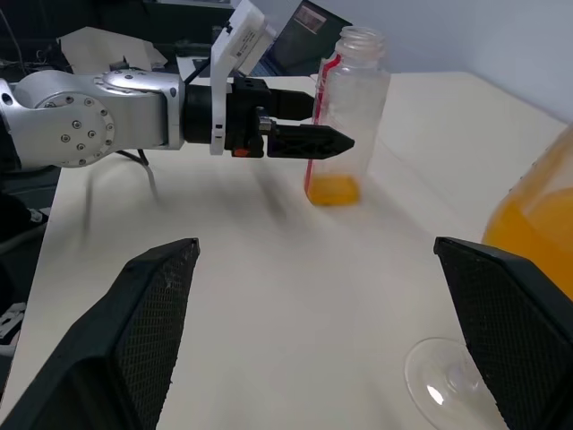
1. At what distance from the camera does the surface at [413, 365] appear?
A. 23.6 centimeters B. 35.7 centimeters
A
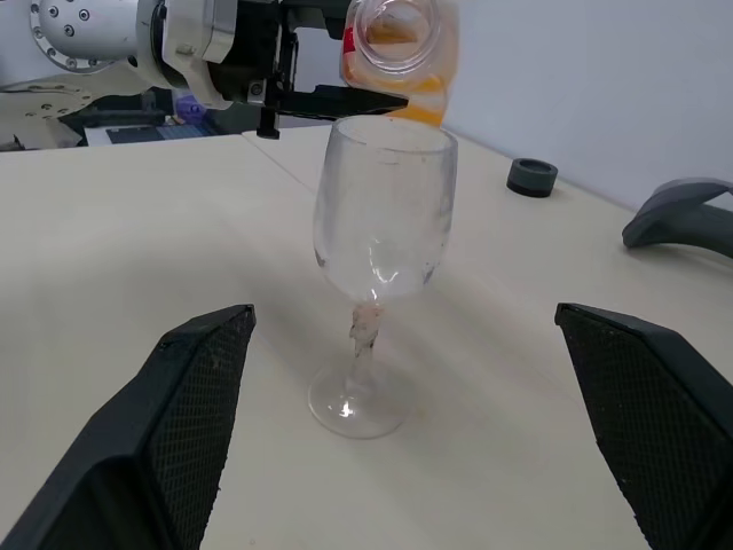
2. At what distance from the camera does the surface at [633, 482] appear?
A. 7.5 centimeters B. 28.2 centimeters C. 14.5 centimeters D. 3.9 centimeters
A
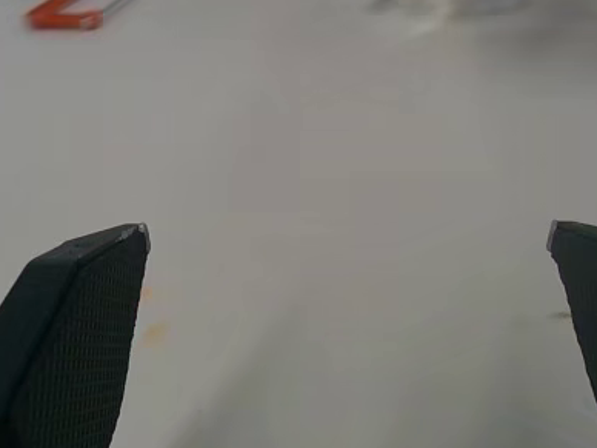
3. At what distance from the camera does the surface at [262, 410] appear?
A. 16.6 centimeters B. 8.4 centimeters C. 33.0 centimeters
A
